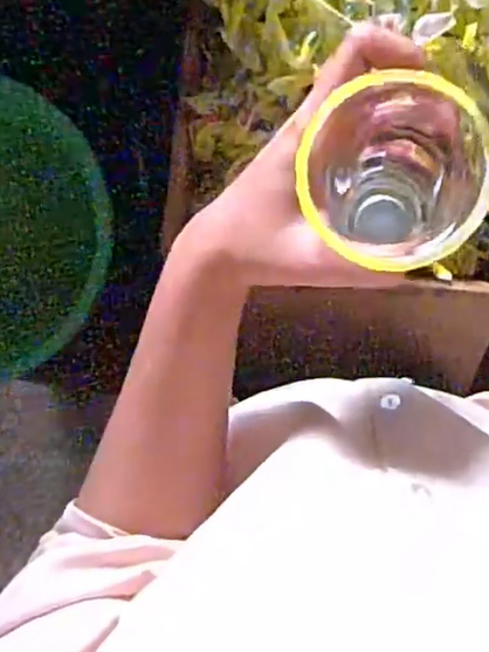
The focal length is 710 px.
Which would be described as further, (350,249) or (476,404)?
(476,404)

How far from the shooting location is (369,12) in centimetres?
42.6

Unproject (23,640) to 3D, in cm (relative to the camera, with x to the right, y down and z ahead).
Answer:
(-9.3, 13.2, 29.8)

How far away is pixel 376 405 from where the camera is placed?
365 millimetres

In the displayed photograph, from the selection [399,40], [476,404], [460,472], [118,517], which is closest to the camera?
[399,40]

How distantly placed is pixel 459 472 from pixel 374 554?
0.06 metres

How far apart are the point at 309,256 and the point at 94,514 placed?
0.17m

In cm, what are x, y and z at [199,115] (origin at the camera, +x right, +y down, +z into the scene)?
(-3.0, -14.0, 47.1)

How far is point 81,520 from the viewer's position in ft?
1.18

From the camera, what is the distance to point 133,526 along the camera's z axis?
339 millimetres

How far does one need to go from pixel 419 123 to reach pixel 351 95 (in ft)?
0.12

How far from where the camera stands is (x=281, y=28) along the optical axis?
444 mm

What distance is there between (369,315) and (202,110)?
0.573 ft

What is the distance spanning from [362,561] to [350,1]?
33.0 centimetres

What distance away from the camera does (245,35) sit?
46.2cm

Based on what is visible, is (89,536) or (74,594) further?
(89,536)

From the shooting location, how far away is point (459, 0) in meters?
0.45

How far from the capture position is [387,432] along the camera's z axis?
1.135 feet

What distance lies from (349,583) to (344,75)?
0.638ft

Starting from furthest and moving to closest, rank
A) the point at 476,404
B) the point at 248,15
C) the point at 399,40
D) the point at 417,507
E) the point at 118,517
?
the point at 248,15 → the point at 476,404 → the point at 118,517 → the point at 417,507 → the point at 399,40

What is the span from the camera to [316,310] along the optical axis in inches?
18.03

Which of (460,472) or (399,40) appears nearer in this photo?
(399,40)

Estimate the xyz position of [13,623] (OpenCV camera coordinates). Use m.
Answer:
(-0.102, 0.132, 0.314)
